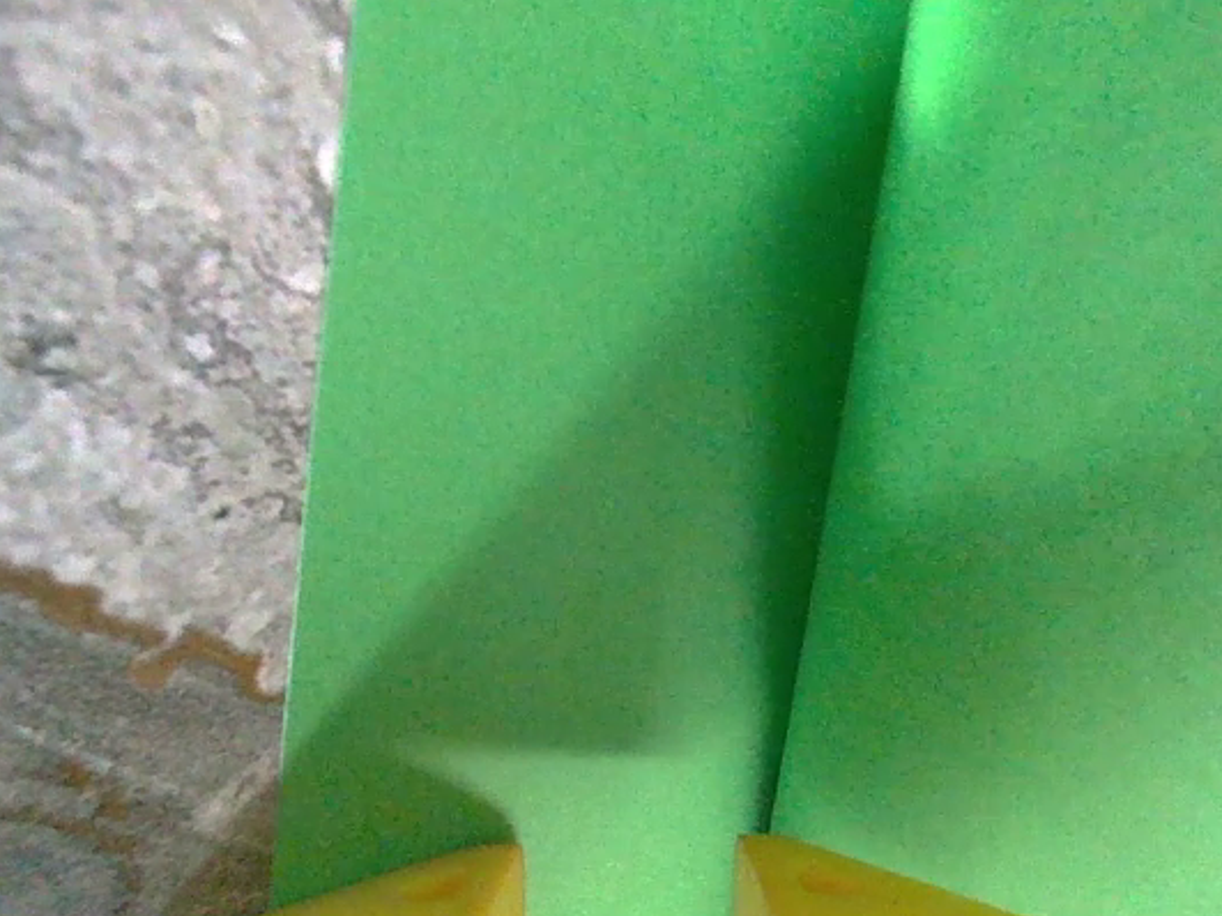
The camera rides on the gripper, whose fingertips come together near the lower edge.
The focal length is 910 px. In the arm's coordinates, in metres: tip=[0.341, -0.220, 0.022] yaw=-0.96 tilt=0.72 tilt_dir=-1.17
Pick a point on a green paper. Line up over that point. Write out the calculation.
Green paper: pixel (604, 210)
Spot straight below the gripper: (597, 864)
Offset right in the image ≈ 0.003 m
Offset up in the image ≈ 0.066 m
Image right, in the arm's axes = (cos(yaw), sin(yaw)) = (cos(-0.96), sin(-0.96)) = (0.574, -0.819)
Image up, in the arm's axes = (-sin(yaw), cos(yaw)) = (0.819, 0.574)
Move = offset right · image right + offset up · image up = 0.003 · (0.574, -0.819) + 0.066 · (0.819, 0.574) = (0.056, 0.035) m
Goal = tip + move = (0.341, -0.220) + (0.056, 0.035) = (0.397, -0.185) m
Distance to move = √(0.056² + 0.035²) = 0.066 m
Lined up before the move (within 0.02 m)? 0.066 ≥ 0.02, so no
